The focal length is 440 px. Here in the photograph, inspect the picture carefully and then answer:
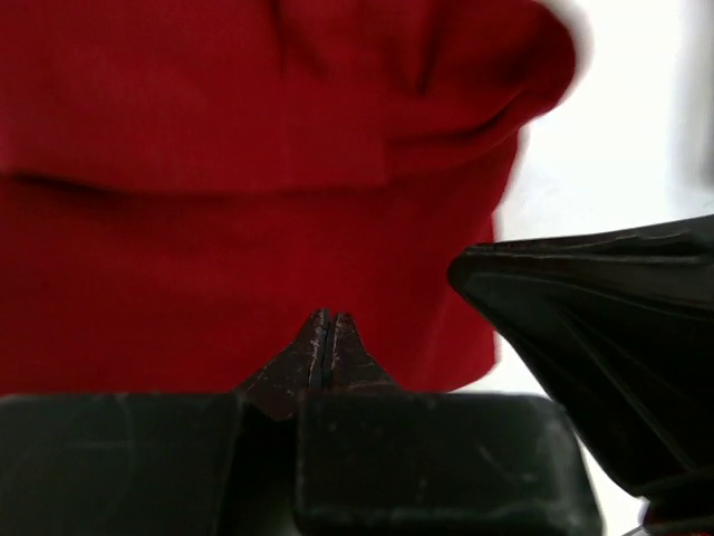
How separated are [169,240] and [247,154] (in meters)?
0.045

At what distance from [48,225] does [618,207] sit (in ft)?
1.104

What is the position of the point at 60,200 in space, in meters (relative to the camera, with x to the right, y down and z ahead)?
(-0.101, -0.025, 0.153)

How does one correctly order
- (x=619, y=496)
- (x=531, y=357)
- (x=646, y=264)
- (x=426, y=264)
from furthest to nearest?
(x=619, y=496)
(x=426, y=264)
(x=531, y=357)
(x=646, y=264)

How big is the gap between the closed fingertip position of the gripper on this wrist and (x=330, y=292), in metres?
0.058

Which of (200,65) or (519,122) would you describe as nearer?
(200,65)

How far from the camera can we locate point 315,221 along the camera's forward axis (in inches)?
7.79

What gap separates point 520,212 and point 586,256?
0.522ft

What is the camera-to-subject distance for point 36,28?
139 millimetres

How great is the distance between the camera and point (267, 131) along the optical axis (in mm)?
176

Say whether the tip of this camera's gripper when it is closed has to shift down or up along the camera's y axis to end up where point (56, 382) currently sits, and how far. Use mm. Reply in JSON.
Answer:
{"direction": "down", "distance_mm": 24}

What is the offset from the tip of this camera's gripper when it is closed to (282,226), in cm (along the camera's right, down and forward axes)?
(-2.3, -3.7, 4.2)

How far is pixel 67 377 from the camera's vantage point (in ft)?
0.532

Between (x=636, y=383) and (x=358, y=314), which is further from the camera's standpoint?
(x=358, y=314)

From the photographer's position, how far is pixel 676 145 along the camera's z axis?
12.91 inches

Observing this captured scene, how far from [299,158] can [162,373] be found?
0.344ft

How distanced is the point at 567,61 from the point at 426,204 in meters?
0.085

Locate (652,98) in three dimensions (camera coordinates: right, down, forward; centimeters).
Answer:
(21.4, -12.2, 30.5)

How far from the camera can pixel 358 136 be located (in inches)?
7.49

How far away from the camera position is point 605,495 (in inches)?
14.29

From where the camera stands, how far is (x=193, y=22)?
6.22 inches

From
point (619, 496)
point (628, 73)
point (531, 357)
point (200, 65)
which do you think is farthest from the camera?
point (619, 496)

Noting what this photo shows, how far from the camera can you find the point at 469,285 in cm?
13.9

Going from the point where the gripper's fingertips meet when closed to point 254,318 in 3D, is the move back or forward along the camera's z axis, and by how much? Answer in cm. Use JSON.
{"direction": "forward", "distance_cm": 4.3}

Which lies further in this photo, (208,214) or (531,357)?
(208,214)

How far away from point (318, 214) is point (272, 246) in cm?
2.5

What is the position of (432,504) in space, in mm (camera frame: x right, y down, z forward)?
(6, 16, 29)
